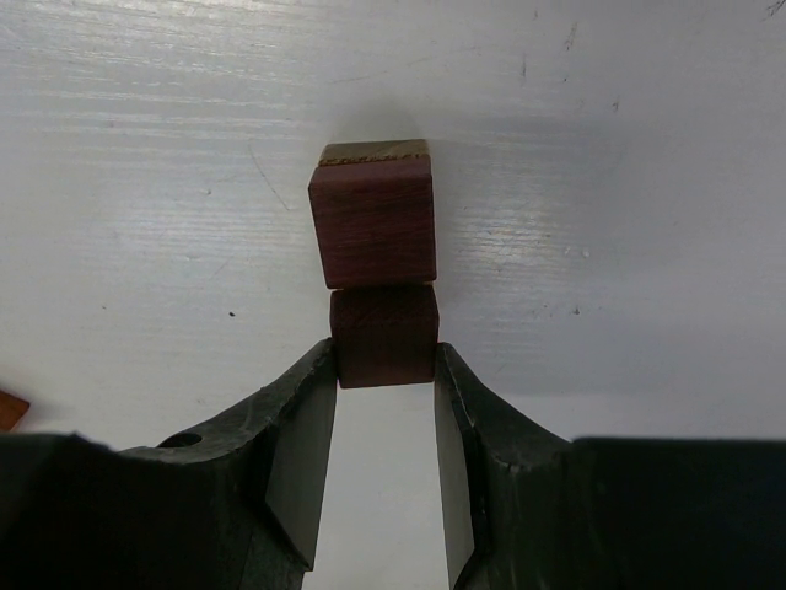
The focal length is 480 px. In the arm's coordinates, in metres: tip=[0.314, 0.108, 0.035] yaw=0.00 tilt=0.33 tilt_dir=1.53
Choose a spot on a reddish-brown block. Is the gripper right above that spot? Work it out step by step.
Reddish-brown block: at (15, 408)
Going straight down, the gripper lands at: (384, 353)
Offset right in the image ≈ -0.145 m
Offset up in the image ≈ -0.040 m
Image right, in the arm's axes = (cos(yaw), sin(yaw)) = (cos(0.00), sin(0.00)) = (1.000, 0.000)
Image up, in the arm's axes = (-sin(yaw), cos(yaw)) = (0.000, 1.000)
Move = offset right · image right + offset up · image up = -0.145 · (1.000, 0.000) + (-0.040) · (0.000, 1.000) = (-0.145, -0.040) m
New position = tip + move = (0.314, 0.108) + (-0.145, -0.040) = (0.169, 0.068) m
Distance to move = √((-0.145)² + (-0.040)²) = 0.150 m
Lined up (within 0.02 m)? 0.150 ≥ 0.02, so no
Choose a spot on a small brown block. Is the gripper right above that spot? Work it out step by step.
Small brown block: at (383, 326)
Going straight down, the gripper lands at: (384, 353)
Offset right in the image ≈ 0.000 m
Offset up in the image ≈ 0.014 m
Image right, in the arm's axes = (cos(yaw), sin(yaw)) = (cos(0.00), sin(0.00)) = (1.000, 0.000)
Image up, in the arm's axes = (-sin(yaw), cos(yaw)) = (0.000, 1.000)
Move = offset right · image right + offset up · image up = 0.000 · (1.000, 0.000) + 0.014 · (0.000, 1.000) = (0.000, 0.014) m
New position = tip + move = (0.314, 0.108) + (0.000, 0.014) = (0.314, 0.122) m
Distance to move = √(0.000² + 0.014²) = 0.014 m
Lined up (within 0.02 m)? 0.014 < 0.02, so yes
